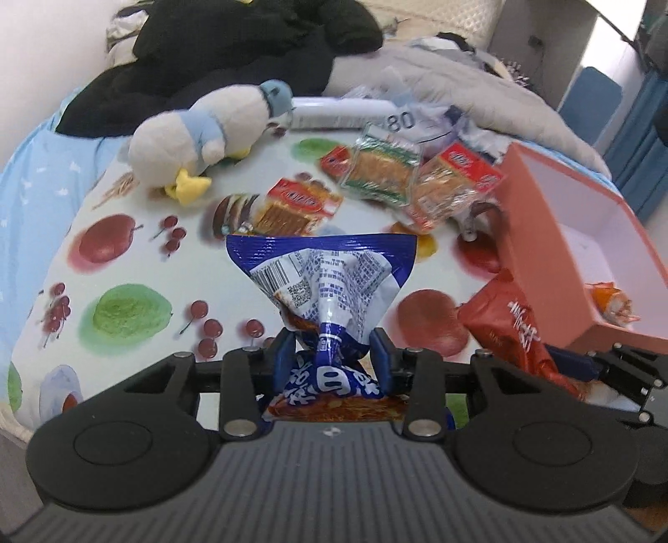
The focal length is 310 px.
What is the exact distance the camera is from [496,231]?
1.408ft

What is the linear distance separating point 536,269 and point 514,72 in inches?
82.41

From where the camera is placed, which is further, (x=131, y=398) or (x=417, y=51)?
(x=417, y=51)

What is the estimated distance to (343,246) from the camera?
152 millimetres

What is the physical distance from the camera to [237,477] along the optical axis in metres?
0.04

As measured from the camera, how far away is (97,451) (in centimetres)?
4.1

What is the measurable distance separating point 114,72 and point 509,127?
1.00 meters

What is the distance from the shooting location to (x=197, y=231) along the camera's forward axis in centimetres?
35.0

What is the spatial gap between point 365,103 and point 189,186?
360 mm

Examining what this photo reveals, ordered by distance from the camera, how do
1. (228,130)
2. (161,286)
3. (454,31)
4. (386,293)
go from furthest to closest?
(454,31) → (228,130) → (161,286) → (386,293)

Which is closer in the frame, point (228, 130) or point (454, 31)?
point (228, 130)

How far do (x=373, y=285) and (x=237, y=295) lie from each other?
0.19m

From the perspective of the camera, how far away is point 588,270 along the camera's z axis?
16.73 inches

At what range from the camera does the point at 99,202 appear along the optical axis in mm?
350

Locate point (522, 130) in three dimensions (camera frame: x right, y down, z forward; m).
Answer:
(0.522, -0.366, 0.693)

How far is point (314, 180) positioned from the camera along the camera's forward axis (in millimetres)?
440

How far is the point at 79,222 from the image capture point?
0.32 m

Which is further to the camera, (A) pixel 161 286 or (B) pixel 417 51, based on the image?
(B) pixel 417 51

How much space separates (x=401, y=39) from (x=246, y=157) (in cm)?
128.6

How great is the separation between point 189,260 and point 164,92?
422 millimetres

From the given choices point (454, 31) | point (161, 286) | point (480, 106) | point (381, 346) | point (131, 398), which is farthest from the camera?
point (454, 31)

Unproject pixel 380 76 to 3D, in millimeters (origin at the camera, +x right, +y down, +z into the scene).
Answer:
(101, -404, 590)

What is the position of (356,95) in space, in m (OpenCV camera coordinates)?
(0.047, -0.353, 0.592)
